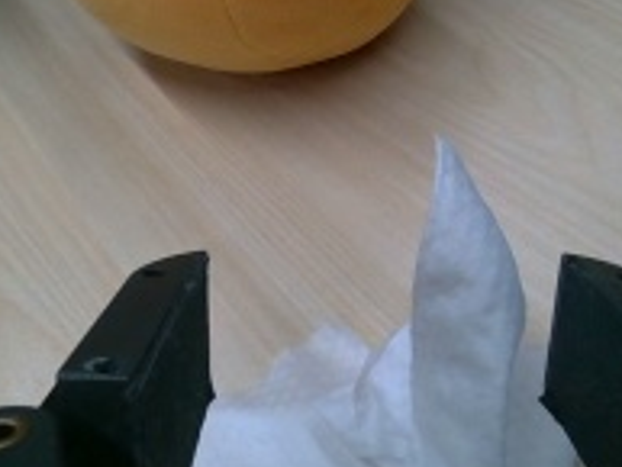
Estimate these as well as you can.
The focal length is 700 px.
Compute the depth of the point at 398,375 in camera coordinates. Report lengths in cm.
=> Roughly 14.9 cm
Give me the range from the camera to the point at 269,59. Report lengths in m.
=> Roughly 0.217 m
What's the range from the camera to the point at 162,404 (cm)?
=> Roughly 7.8 cm
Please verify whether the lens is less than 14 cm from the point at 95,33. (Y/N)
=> N
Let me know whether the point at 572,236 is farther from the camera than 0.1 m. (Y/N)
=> Y
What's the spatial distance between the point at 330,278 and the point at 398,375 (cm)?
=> Roughly 5.3 cm
